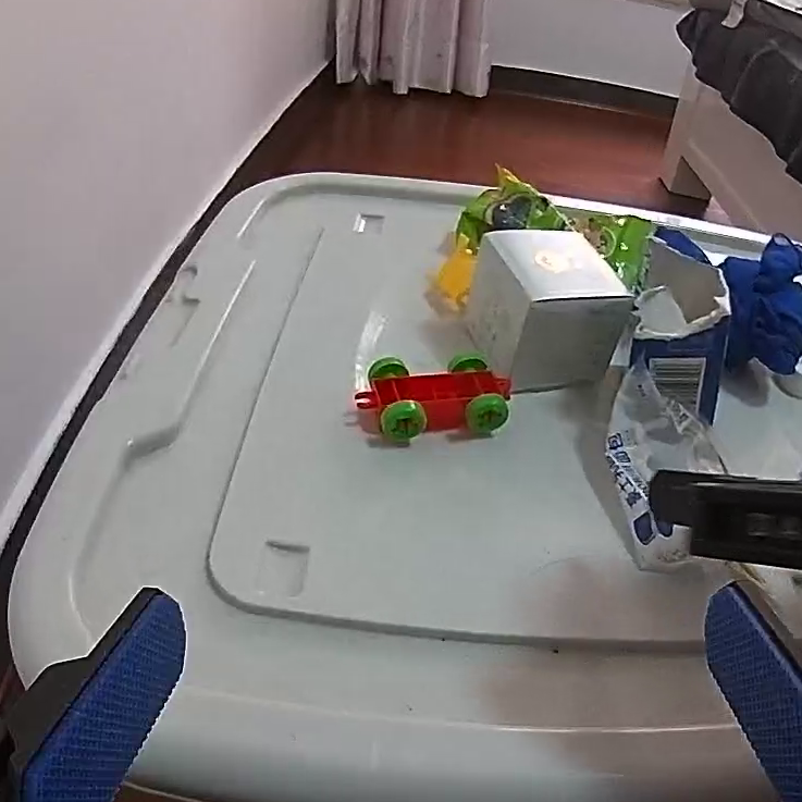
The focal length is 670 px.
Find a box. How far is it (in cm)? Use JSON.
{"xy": [551, 312], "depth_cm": 31.0}
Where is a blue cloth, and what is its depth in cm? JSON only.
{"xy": [774, 312], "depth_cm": 34.6}
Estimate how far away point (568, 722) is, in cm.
21.0
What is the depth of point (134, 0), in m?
0.613
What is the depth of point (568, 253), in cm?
33.9
